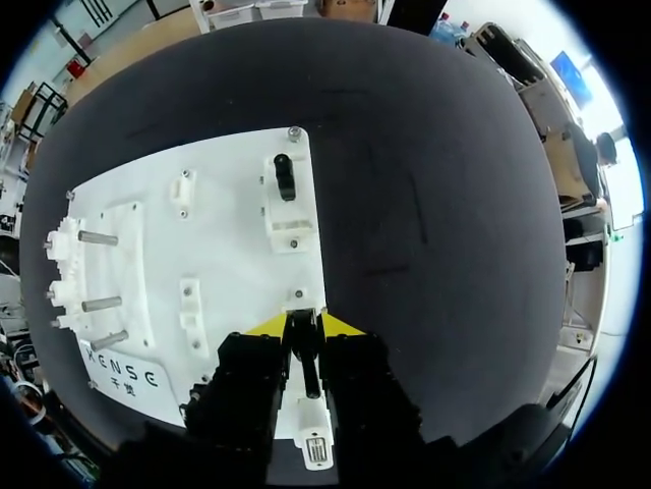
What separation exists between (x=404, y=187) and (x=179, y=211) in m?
0.17

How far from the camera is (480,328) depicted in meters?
0.15

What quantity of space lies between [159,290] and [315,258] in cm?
12.2

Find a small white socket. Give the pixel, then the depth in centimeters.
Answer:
[299, 297], 13.5 centimeters

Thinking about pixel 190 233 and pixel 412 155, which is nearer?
pixel 190 233

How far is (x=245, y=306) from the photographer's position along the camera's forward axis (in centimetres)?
13.3

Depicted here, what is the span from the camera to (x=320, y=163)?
0.511 ft

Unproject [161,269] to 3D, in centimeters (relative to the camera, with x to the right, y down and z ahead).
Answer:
(-11.4, 2.4, 13.1)

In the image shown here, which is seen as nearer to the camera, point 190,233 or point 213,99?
point 190,233

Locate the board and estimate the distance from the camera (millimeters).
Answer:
(235,255), 136 millimeters

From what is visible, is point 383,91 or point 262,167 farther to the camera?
point 383,91

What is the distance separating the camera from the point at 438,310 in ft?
0.49

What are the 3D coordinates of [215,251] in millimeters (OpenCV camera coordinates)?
(-67, 9, 135)

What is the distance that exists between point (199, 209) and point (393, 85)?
21.7 cm

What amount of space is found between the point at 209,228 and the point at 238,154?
58 millimetres

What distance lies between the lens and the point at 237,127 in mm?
155

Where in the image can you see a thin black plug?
(305, 362)

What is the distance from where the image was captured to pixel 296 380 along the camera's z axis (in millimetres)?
128

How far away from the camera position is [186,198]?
13.2cm

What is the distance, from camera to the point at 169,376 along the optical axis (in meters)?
0.12
